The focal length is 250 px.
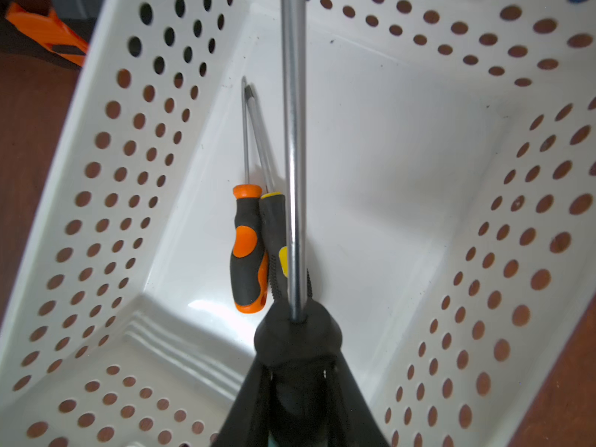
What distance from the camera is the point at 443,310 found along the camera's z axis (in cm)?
14.3

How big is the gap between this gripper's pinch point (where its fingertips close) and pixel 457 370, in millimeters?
76

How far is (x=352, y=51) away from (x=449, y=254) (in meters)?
0.139

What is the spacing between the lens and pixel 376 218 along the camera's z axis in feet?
0.553

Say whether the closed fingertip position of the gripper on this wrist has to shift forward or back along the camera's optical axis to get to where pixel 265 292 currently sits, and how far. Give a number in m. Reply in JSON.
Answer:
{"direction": "forward", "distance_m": 0.075}

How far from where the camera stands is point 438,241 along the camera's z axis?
16.4cm

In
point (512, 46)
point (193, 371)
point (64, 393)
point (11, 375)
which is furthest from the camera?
point (193, 371)

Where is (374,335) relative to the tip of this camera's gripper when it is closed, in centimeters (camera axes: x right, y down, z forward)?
(5.3, 2.4, 7.9)

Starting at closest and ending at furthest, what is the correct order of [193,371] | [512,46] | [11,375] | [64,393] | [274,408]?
1. [274,408]
2. [512,46]
3. [11,375]
4. [64,393]
5. [193,371]

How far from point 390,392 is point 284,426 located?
0.422ft

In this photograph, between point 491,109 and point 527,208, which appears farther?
point 491,109

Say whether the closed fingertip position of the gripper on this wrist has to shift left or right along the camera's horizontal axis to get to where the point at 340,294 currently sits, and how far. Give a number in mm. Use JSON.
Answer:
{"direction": "right", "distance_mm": 30}

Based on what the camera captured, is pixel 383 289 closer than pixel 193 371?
Yes

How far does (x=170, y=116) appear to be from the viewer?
0.507 feet

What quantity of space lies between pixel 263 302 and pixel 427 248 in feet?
0.372

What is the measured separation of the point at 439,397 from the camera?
11.7 centimetres

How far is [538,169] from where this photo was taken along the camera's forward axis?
119 millimetres

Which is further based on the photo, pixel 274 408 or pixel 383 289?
pixel 383 289

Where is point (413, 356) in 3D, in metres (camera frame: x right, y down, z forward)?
(0.069, 0.075, 0.151)

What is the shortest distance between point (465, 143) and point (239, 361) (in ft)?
0.696

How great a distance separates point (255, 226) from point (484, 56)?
0.504 ft

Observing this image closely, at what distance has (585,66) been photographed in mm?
104

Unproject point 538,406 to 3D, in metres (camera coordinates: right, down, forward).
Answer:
(0.155, 0.111, 0.163)

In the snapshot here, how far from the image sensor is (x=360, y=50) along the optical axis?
162 mm

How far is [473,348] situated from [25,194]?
337 millimetres

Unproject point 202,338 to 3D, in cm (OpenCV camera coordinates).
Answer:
(-7.4, 8.3, 19.6)

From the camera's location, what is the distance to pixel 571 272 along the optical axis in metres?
0.086
